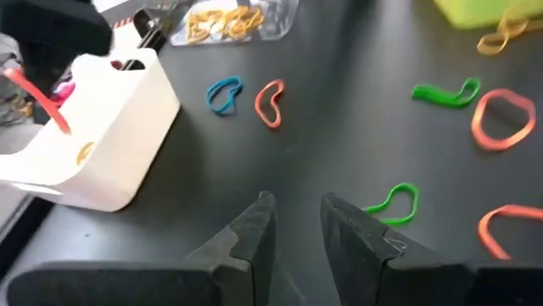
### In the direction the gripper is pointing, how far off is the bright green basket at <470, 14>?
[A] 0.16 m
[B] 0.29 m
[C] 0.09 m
[B]

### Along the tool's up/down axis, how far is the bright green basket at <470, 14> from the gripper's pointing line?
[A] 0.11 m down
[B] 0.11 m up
[B]

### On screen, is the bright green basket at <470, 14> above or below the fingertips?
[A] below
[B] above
[B]

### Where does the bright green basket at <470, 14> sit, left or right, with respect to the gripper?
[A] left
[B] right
[B]

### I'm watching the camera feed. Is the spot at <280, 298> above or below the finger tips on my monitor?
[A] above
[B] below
[B]

